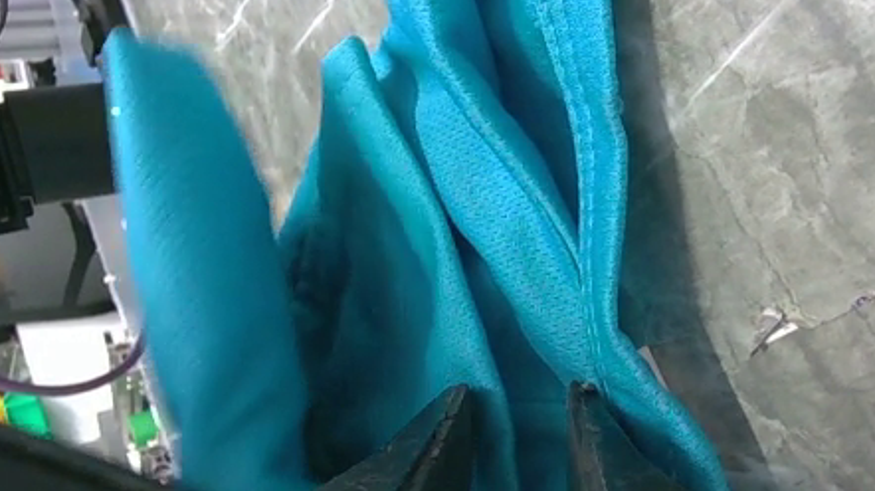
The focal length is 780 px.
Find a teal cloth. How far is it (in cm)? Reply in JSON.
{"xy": [448, 248], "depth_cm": 14.6}
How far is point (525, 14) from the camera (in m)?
0.131
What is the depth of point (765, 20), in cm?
10.0
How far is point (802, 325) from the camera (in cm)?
10.7
